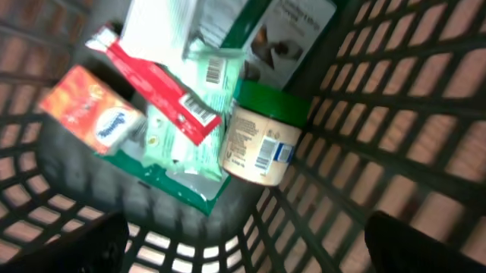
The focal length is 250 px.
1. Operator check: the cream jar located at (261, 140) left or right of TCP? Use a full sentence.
The lateral correction needed for the cream jar located at (261, 140) is to the right.
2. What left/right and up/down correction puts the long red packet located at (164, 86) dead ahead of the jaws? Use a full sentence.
In the plane perpendicular to the gripper's axis, the tool must move to align with the long red packet located at (164, 86) by 0.073 meters to the left and 0.015 meters up.
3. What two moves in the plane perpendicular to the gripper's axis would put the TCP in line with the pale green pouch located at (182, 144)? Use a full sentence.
In the end effector's frame, pointing the fingers straight at the pale green pouch located at (182, 144) calls for a shift of 0.059 meters to the left and 0.039 meters down.
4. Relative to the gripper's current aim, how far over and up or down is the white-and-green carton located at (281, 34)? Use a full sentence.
You point straight at the white-and-green carton located at (281, 34) after moving 0.037 meters to the right and 0.056 meters up.
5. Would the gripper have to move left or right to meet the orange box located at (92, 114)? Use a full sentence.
The lateral correction needed for the orange box located at (92, 114) is to the left.
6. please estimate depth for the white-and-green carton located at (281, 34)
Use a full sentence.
The white-and-green carton located at (281, 34) lies at roughly 0.245 meters from the camera.
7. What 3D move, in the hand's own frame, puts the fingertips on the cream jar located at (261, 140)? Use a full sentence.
The hand-frame displacement from the fingertips to the cream jar located at (261, 140) is 0.015 meters to the right, 0.022 meters down and 0.115 meters forward.
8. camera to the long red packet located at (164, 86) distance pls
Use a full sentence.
The estimated depth of the long red packet located at (164, 86) from the camera is 0.224 meters.
